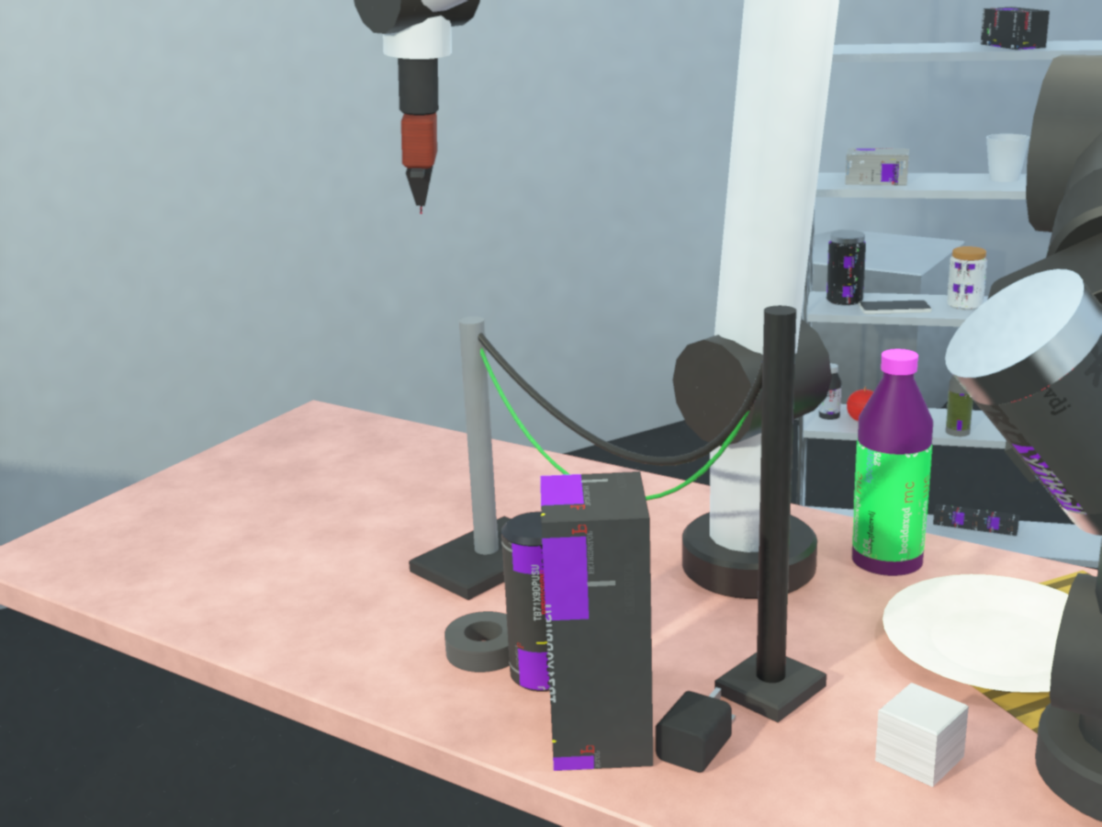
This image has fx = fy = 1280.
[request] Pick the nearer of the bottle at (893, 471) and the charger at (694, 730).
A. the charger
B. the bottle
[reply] A. the charger
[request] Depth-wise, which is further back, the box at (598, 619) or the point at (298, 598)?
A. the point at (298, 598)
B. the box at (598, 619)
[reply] A. the point at (298, 598)
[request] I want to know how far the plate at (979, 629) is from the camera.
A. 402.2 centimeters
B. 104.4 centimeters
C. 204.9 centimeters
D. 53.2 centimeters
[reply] B. 104.4 centimeters
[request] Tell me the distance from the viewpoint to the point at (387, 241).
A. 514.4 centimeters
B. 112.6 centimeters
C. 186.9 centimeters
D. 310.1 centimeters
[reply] D. 310.1 centimeters
